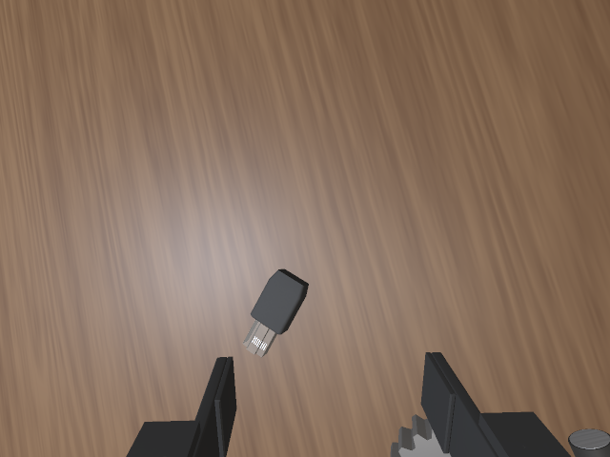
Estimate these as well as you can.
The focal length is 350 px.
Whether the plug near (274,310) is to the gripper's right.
No
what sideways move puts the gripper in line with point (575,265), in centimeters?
For point (575,265): 10.3 centimeters right.
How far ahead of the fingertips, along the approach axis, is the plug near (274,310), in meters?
0.044 meters along the approach axis.
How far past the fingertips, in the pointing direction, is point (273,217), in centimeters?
About 7.1 centimeters along the axis.
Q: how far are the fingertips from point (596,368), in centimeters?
Looks like 10.9 centimeters.
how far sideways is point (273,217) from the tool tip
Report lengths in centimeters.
2.3 centimeters left, roughly.
